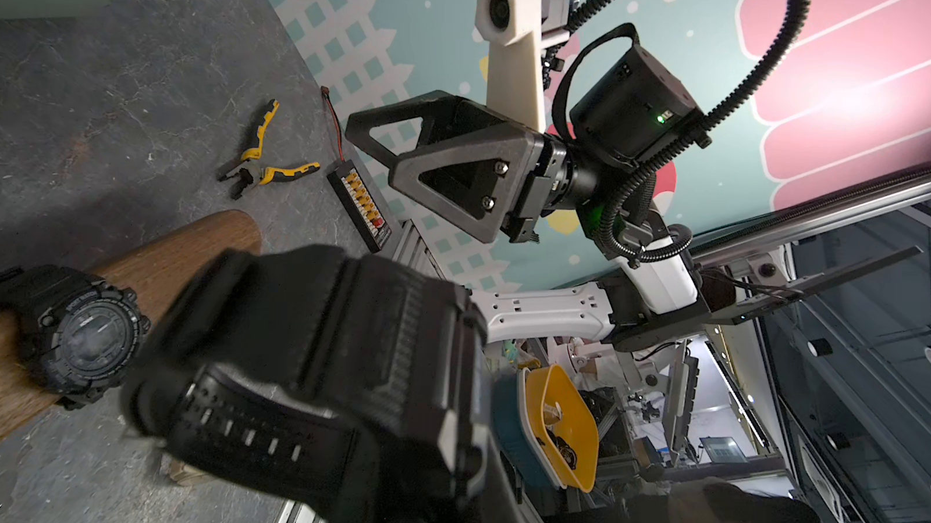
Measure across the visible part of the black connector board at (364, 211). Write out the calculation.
Physical span ≈ 14.4 cm
Edges: (338, 166), (384, 246)
Span in pixels = √((384 − 338)² + (246 − 166)²) = 92 px
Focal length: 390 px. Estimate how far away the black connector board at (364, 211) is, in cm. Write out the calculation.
Distance from the camera = focal length × physical span / span in pixels = 390 × 14.4 / 92 = 61.0 cm
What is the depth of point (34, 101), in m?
0.30
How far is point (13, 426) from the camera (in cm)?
17.4
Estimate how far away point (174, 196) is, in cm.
37.2
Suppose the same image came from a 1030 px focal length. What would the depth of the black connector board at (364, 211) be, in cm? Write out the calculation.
Distance from the camera = focal length × physical span / span in pixels = 1030 × 14.4 / 92 = 161.2 cm
